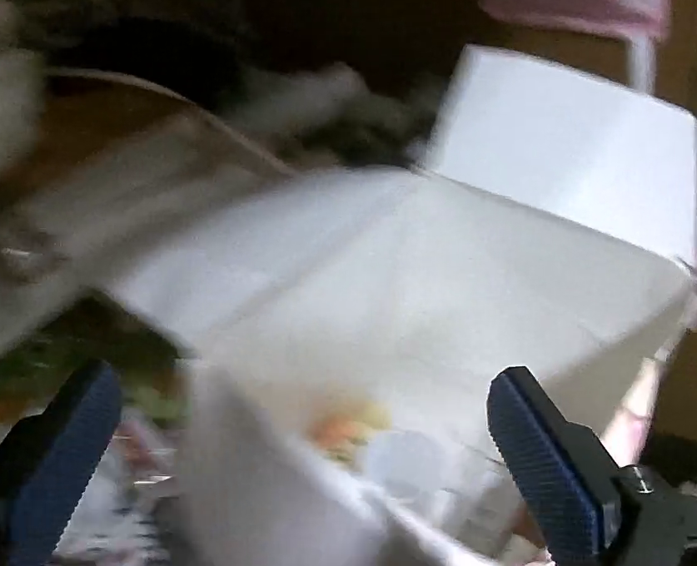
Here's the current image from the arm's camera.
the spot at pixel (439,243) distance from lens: 0.269 metres
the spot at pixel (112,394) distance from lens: 0.102 metres
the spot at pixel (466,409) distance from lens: 0.304 metres
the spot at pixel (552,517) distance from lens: 0.081 metres
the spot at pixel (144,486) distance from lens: 0.265 metres
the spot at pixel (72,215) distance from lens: 0.271 metres
